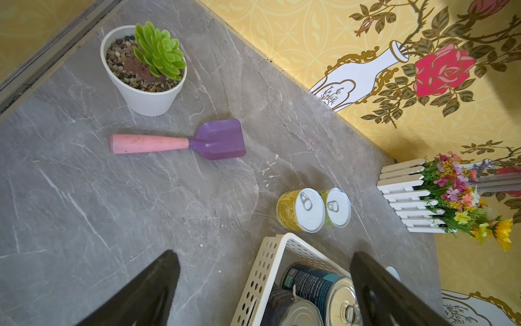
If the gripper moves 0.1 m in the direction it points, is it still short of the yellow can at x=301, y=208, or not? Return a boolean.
true
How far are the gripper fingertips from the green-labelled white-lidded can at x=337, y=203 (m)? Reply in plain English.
Right now, the green-labelled white-lidded can at x=337, y=203 is 0.330 m from the gripper tips.
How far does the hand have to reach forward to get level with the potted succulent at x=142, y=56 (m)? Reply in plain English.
The forward distance from the fingertips along the tool axis to the potted succulent at x=142, y=56 is 0.176 m.
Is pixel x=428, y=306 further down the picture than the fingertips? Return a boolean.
True.
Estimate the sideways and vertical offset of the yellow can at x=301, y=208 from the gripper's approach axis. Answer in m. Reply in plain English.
In the tool frame, pointing the fingers straight at the yellow can at x=301, y=208 calls for a shift of 0.072 m to the right and 0.139 m down.
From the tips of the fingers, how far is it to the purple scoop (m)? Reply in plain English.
Distance from the claw tips to the purple scoop is estimated at 0.263 m.
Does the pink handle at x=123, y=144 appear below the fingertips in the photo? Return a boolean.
False.
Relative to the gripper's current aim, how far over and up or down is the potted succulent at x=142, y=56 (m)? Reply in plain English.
Centering the claw on the potted succulent at x=142, y=56 means moving it 0.139 m to the left and 0.092 m up.
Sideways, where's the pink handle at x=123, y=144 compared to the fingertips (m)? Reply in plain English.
To be in line with the pink handle, the fingertips should slide 0.186 m to the left.
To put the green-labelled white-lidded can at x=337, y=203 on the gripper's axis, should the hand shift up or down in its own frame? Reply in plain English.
For pointing at the green-labelled white-lidded can at x=337, y=203, the required vertical shift in the gripper's own frame is down.
